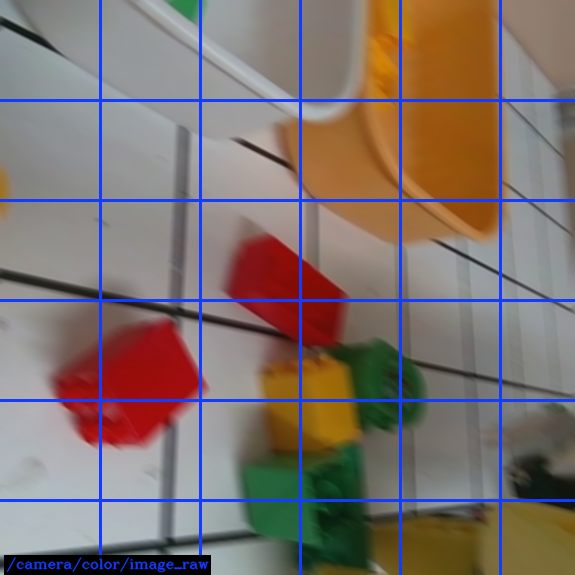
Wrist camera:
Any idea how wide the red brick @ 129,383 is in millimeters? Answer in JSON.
{"answer_mm": 50}
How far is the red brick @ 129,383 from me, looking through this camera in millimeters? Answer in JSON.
{"answer_mm": 203}
